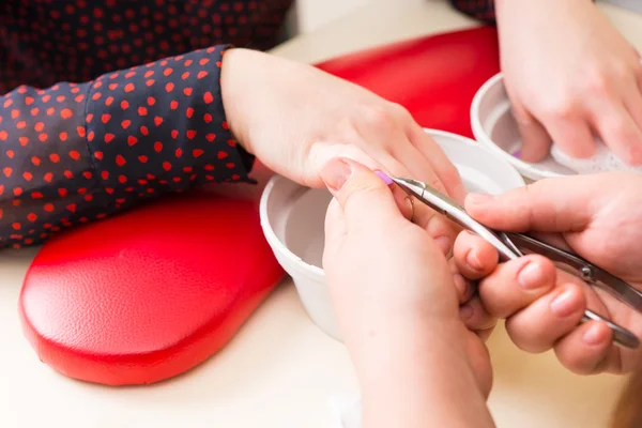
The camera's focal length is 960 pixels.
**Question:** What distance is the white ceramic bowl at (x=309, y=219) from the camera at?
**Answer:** 55.0 centimetres

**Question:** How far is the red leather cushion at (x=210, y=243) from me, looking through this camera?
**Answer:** 53.1 centimetres

